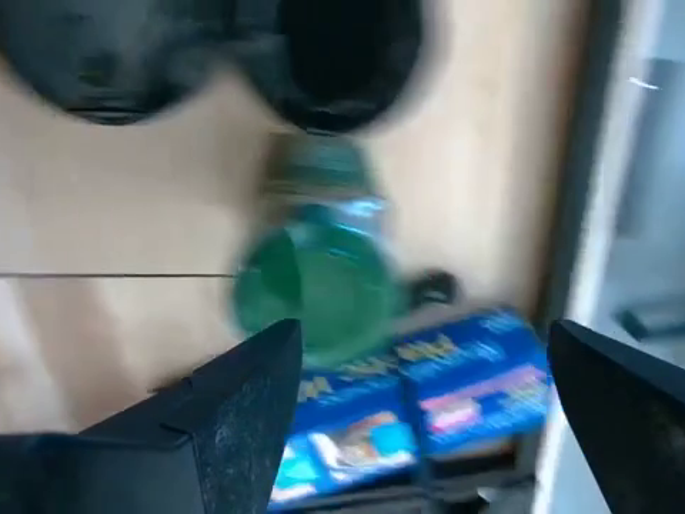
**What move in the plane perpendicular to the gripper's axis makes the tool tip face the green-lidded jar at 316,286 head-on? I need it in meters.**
left: 0.03 meters; up: 0.01 meters

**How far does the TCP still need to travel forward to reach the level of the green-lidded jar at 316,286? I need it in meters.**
about 0.01 meters

